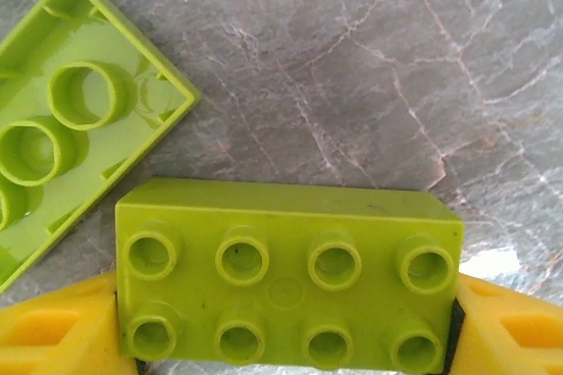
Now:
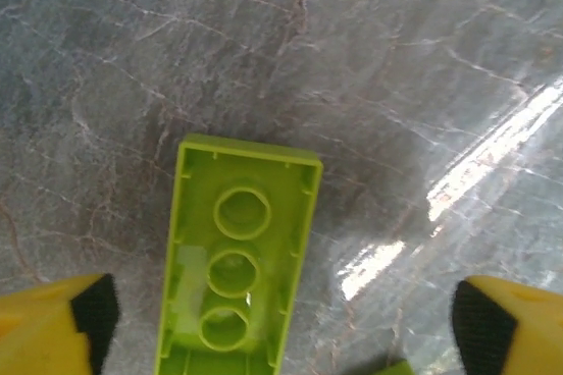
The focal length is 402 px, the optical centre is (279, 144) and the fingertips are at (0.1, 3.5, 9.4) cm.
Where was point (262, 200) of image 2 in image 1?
[111, 98]
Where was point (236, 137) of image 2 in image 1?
[134, 21]
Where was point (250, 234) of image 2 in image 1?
[74, 125]
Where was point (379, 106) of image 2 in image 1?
[295, 88]
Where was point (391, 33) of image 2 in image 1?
[349, 21]
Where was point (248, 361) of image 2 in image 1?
out of view
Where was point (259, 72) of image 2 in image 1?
out of view
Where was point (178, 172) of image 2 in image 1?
[42, 1]
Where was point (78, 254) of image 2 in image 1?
out of view
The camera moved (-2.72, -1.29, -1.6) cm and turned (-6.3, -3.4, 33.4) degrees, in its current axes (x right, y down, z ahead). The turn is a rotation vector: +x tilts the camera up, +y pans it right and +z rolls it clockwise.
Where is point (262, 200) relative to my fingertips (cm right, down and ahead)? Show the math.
Match in image 1: (111, 98)
Lens distortion: small
With the camera's turn undone = (111, 98) rotated by (6.3, 3.4, -33.4) degrees = (126, 149)
Disparity in x = 126 - 262 = -136 px
Pixels from centre = 126 - 279 = -153 px
Depth = (focal length * move right - pixels from centre * move ahead) / disparity = (402 * (-2.72) - (-153) * (-1.6)) / (-136) = (-1093.44 - 244.8) / (-136) = -1338.24 / (-136) = 9.8 cm
Right of the camera = (x - centre x) * depth / focal length = (262 - 279) * 9.8 / 402 = -0.4 cm
Down from the camera = (y - centre y) * depth / focal length = (200 - 144) * 9.8 / 402 = 1.4 cm
From the fingertips = (right, down, depth) - fingertips = (-0.4, 1.4, 9.8) - (0.1, 3.5, 9.4) = (-0.5, -2.1, 0.4) cm
If I closed now, would that point be between the fingertips? maybe
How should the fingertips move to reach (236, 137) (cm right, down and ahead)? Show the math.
Match in image 1: (134, 21)
Lens distortion: small
With the camera's turn undone = (134, 21) rotated by (6.3, 3.4, -33.4) degrees = (100, 73)
Disparity in x = 100 - 236 = -136 px
Pixels from centre = 100 - 279 = -179 px
Depth = (focal length * move right - pixels from centre * move ahead) / disparity = (402 * (-2.72) - (-179) * (-1.6)) / (-136) = (-1093.44 - 286.4) / (-136) = -1379.84 / (-136) = 10.1 cm
Right of the camera = (x - centre x) * depth / focal length = (236 - 279) * 10.1 / 402 = -1.1 cm
Down from the camera = (y - centre y) * depth / focal length = (137 - 144) * 10.1 / 402 = -0.2 cm
From the fingertips = (right, down, depth) - fingertips = (-1.1, -0.2, 10.1) - (0.1, 3.5, 9.4) = (-1.2, -3.7, 0.7) cm
If I closed now, would that point be between the fingertips? no
